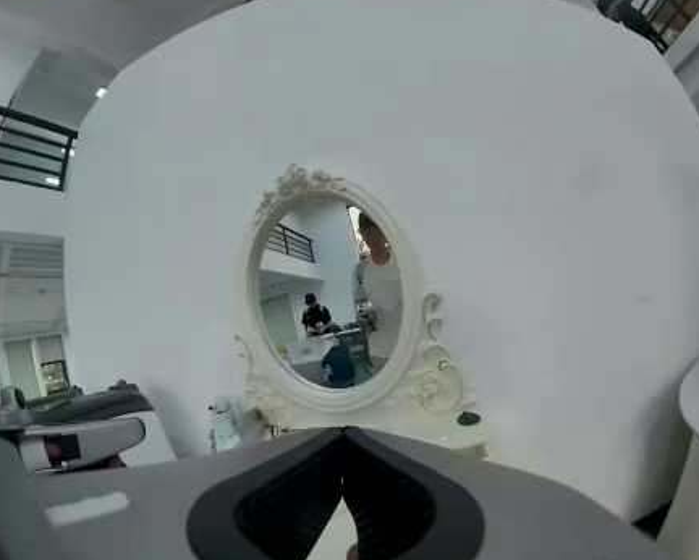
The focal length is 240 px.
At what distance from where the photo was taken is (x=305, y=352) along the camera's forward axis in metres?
0.717

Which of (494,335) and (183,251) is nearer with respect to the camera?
(494,335)

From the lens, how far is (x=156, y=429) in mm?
662

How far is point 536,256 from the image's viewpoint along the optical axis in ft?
1.807

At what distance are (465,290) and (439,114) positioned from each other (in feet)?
1.668

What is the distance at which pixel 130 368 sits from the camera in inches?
37.05

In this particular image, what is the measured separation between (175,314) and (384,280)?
0.801 metres

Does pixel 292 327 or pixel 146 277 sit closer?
pixel 292 327

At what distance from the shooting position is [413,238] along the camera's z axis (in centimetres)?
62.7

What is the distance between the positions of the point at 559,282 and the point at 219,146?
3.849 feet

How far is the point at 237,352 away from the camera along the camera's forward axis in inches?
28.99

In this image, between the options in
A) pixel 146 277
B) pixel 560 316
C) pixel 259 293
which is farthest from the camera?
pixel 146 277

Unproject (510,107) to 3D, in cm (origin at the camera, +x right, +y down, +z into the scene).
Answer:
(46.8, -52.1, 58.2)

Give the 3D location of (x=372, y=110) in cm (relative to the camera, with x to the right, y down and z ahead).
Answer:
(7.1, -51.0, 67.2)

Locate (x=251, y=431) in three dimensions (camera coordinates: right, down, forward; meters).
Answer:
(-0.292, 0.442, 0.609)

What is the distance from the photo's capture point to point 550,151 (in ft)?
1.802

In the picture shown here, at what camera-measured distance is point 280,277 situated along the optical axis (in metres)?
0.749

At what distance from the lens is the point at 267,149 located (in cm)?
74.7

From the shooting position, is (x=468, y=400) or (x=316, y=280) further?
(x=316, y=280)

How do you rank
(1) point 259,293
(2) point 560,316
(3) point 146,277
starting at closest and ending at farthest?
(2) point 560,316 → (1) point 259,293 → (3) point 146,277

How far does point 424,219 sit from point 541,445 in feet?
2.375

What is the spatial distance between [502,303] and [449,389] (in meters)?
0.259

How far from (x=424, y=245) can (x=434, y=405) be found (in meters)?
0.419
